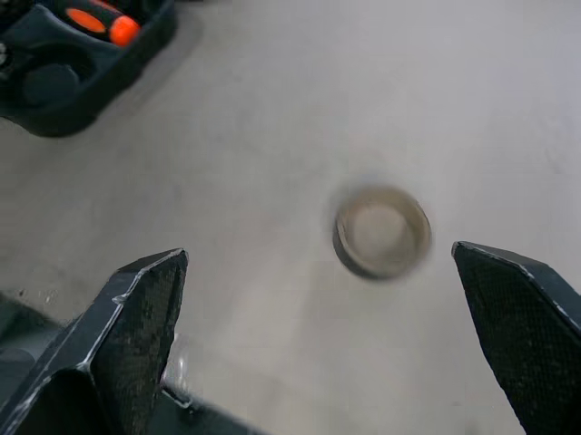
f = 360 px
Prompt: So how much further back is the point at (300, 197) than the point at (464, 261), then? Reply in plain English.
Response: How much farther the point at (300, 197) is than the point at (464, 261) from the camera: 115 millimetres.

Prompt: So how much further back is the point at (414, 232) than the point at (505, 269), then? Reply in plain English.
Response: How much farther the point at (414, 232) is than the point at (505, 269) from the camera: 122 millimetres.

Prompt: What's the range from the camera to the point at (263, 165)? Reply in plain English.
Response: From where the picture was taken, the point at (263, 165) is about 221 millimetres away.

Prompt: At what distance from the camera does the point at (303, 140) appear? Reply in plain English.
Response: By my estimate, the point at (303, 140) is 227 millimetres from the camera.

